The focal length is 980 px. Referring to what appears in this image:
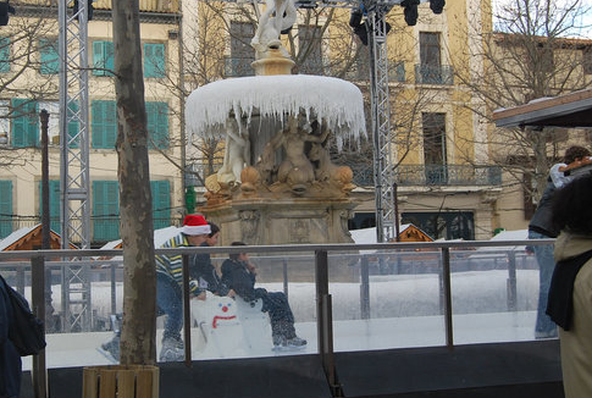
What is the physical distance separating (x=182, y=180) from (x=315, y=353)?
1148 inches

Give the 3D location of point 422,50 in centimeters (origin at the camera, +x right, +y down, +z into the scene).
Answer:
(516, -604, 3989)

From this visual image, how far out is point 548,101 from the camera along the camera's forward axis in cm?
497

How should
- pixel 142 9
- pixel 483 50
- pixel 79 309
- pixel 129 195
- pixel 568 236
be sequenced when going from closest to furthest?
pixel 568 236 < pixel 129 195 < pixel 79 309 < pixel 483 50 < pixel 142 9

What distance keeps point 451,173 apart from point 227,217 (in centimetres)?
2801

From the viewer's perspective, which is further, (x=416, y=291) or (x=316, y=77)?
(x=316, y=77)

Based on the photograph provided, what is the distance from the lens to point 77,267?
6.34 meters

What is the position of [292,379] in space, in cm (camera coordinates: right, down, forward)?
(-3, 119, 655)

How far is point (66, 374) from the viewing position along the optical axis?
613cm

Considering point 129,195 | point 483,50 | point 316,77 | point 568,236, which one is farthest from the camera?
point 483,50

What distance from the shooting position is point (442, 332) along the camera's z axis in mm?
7020

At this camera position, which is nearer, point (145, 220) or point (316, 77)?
point (145, 220)

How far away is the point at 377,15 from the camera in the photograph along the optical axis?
20683mm

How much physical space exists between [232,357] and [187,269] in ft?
2.18

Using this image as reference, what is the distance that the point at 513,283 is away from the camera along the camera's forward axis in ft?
23.8

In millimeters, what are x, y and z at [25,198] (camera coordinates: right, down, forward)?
(-10326, -12, 36652)

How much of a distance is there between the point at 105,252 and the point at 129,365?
1.89 m

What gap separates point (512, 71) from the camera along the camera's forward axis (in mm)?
28780

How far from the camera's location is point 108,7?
2866 centimetres

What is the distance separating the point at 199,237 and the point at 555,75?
23461 mm

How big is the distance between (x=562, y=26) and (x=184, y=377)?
2344 centimetres

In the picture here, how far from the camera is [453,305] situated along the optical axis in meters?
7.06

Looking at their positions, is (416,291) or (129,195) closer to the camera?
(129,195)
